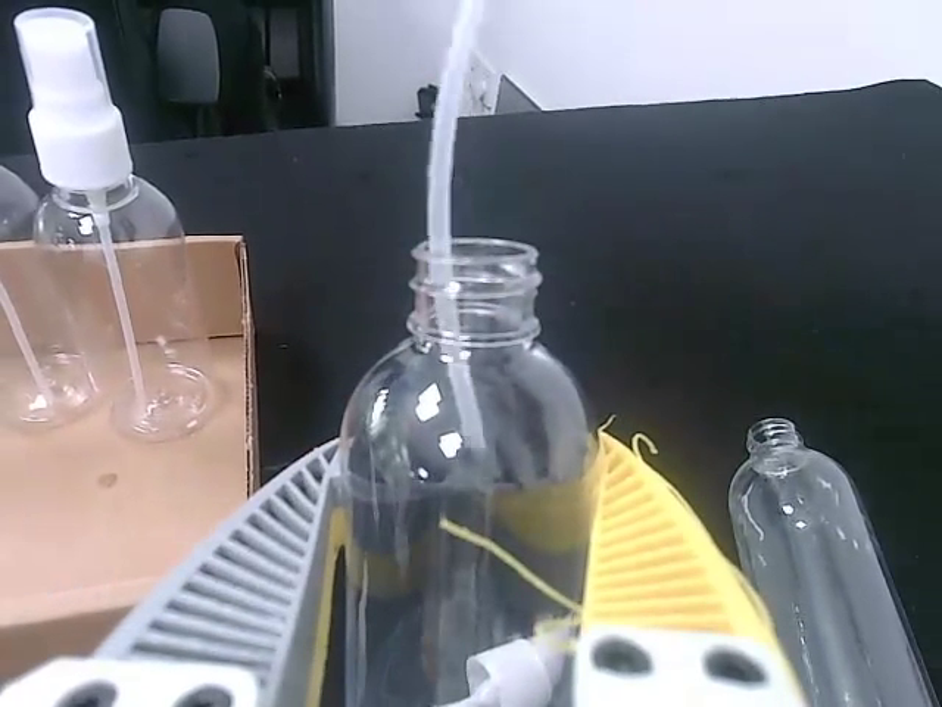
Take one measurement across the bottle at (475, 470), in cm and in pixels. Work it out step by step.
Actual size ~ 4.1 cm
Endpoints: (344, 474), (598, 468)
Apparent size = sqrt((598 - 344)**2 + (474 - 468)**2) = 254 px
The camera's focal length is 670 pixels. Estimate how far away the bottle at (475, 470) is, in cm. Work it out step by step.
Depth = focal length * actual size / apparent size = 670 * 4.1 / 254 = 10.8 cm
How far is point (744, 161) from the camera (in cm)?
51.0
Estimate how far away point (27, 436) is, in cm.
26.0
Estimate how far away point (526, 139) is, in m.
0.512
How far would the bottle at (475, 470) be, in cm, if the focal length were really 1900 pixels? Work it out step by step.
Depth = focal length * actual size / apparent size = 1900 * 4.1 / 254 = 30.7 cm
